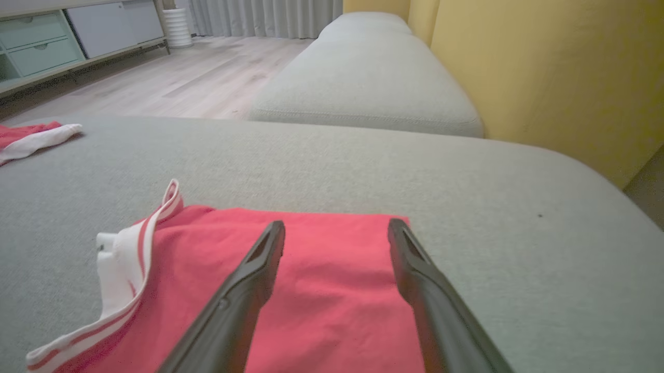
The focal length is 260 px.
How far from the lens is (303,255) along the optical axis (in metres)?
0.181

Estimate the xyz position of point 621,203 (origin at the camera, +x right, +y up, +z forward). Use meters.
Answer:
(0.348, 0.005, 0.292)

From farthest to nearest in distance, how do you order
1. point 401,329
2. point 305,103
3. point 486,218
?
point 305,103 → point 486,218 → point 401,329

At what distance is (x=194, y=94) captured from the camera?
1626mm

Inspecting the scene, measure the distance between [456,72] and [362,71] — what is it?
38.0cm

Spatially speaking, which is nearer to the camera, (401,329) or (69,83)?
(401,329)

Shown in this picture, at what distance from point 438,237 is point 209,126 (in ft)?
1.224

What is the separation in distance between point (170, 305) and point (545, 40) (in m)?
0.656

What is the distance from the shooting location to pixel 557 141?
0.489 metres

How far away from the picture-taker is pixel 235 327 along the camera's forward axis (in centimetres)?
6.6

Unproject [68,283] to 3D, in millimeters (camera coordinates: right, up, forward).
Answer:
(-209, -60, 193)

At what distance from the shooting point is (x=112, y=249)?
166 mm

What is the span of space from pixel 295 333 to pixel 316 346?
1.4 cm

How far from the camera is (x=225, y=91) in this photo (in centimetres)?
166.1

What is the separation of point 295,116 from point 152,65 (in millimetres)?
2454

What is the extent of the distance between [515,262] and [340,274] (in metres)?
0.155

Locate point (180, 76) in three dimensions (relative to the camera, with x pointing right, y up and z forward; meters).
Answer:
(-1.162, 1.004, 1.921)

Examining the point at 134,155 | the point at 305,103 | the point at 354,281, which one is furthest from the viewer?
the point at 305,103

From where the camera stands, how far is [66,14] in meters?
1.548

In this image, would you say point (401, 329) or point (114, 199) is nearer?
point (401, 329)

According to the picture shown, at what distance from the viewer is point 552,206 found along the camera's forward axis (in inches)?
10.70

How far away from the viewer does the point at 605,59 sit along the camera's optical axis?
1.278 ft
